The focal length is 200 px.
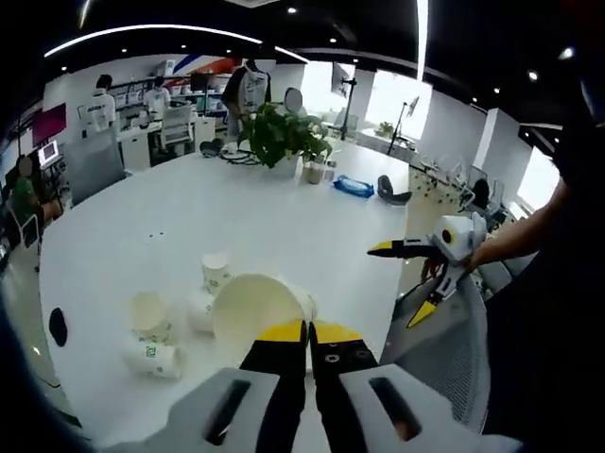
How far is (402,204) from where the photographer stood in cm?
79.0

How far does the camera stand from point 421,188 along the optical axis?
12.326ft

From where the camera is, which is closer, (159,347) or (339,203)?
(159,347)

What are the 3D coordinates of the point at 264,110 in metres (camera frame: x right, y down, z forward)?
(-0.185, -0.497, 0.746)

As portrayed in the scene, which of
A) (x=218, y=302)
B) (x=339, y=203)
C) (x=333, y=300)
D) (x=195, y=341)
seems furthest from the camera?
(x=339, y=203)

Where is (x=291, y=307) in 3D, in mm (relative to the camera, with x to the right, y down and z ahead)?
(-9, 49, 115)

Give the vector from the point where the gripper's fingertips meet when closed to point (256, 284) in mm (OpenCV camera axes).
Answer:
(-31, -12, 1)

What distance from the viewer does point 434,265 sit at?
33.6 cm

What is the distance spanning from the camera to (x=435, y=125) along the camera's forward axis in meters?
4.059

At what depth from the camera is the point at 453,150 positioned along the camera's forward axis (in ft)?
13.127

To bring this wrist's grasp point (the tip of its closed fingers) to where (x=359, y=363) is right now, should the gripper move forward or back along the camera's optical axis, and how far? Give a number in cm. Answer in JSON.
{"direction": "back", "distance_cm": 6.5}

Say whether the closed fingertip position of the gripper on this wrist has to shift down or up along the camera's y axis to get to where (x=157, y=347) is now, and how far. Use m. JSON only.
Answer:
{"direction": "down", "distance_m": 0.126}

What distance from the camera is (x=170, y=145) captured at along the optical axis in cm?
221.2

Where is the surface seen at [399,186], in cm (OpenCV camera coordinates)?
(53.5, -23.0, 106.0)

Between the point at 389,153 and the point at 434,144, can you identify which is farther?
the point at 434,144

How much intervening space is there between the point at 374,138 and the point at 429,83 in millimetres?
3168

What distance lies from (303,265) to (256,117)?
61.3cm

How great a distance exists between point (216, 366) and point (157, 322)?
0.382 ft

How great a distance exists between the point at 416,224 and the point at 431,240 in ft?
8.229

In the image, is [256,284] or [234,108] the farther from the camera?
[234,108]

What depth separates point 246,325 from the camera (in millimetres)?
121

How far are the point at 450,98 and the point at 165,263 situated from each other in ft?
20.572

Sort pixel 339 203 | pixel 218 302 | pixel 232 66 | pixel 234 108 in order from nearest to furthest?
pixel 218 302 → pixel 339 203 → pixel 234 108 → pixel 232 66

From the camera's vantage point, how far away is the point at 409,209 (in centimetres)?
284.5

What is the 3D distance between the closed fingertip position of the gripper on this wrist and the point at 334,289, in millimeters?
310

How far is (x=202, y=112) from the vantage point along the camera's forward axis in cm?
318.3

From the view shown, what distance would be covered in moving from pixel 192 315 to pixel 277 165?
2.343 ft
